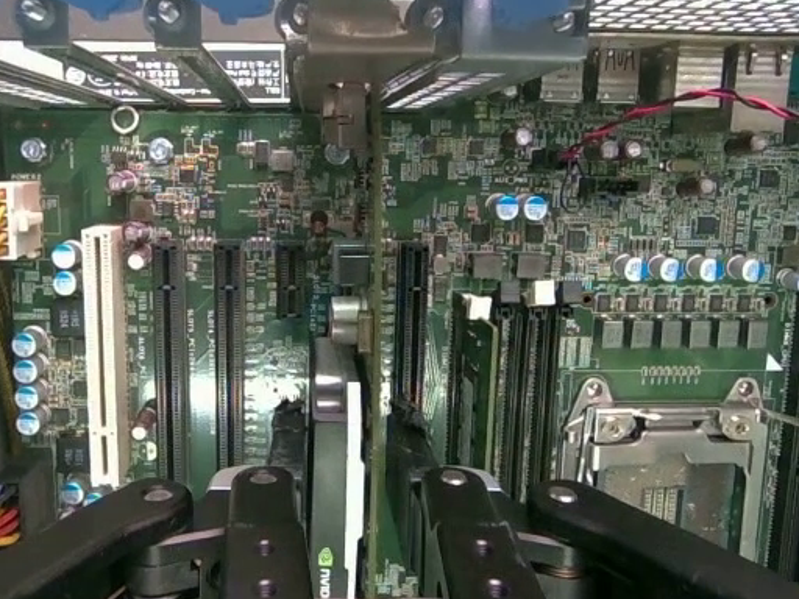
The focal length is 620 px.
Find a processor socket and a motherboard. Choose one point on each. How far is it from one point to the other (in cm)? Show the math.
Processor socket: pixel (687, 462), depth ≈ 22.0 cm
Motherboard: pixel (587, 309), depth ≈ 21.4 cm
Difference in the image plane ≈ 6.8 cm
Depth difference = 22.0 - 21.4 = 0.6 cm
Straight-line distance = √(difference in the image plane² + depth difference²) = √(6.8² + 0.6²) = 6.8 cm
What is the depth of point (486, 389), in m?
0.188
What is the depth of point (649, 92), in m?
0.190
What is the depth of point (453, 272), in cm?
21.1
